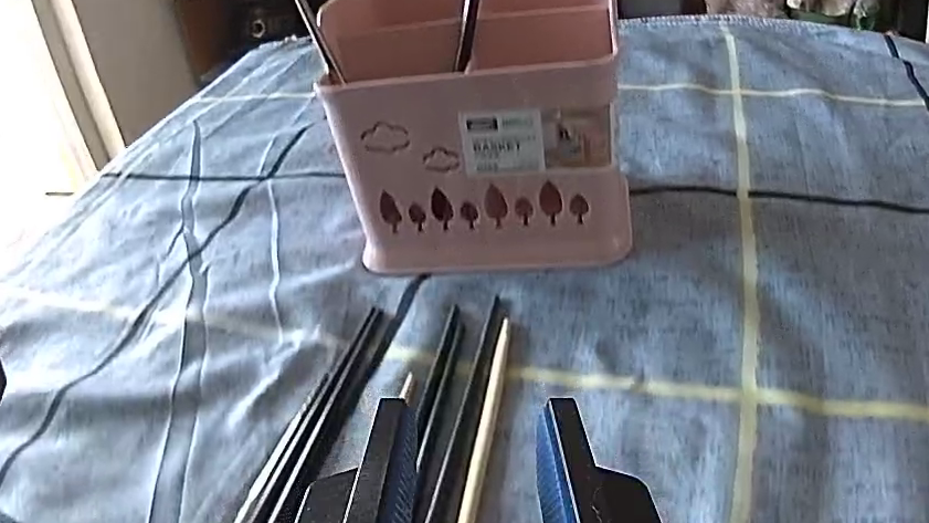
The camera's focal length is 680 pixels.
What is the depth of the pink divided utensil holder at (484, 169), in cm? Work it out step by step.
True size ~ 13.7 cm
Edge pixels: (330, 127), (615, 107)
Size in pixels = sqrt((615 - 330)**2 + (127 - 107)**2) = 286 px
Depth = focal length * true size / size in pixels = 680 * 13.7 / 286 = 32.6 cm
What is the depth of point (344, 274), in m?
0.371
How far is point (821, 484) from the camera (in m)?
0.218
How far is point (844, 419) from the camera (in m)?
0.237
